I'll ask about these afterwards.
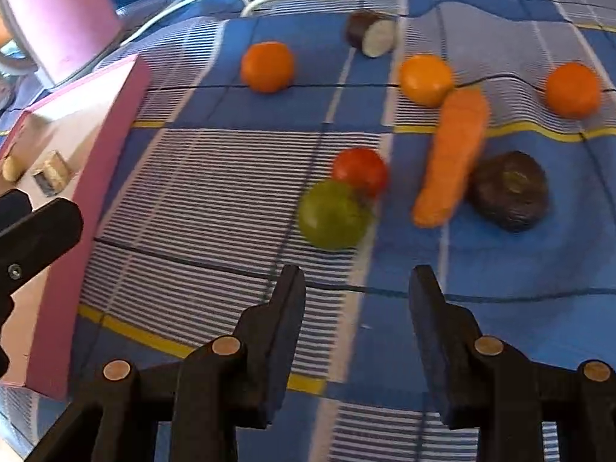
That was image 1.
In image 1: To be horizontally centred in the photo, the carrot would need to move left.
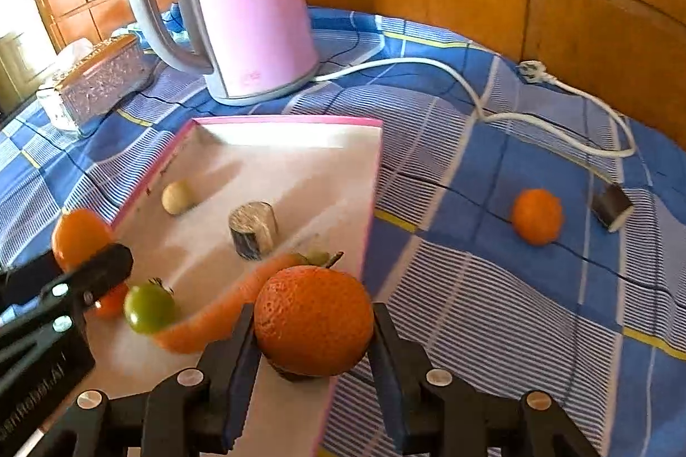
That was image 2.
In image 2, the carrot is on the left.
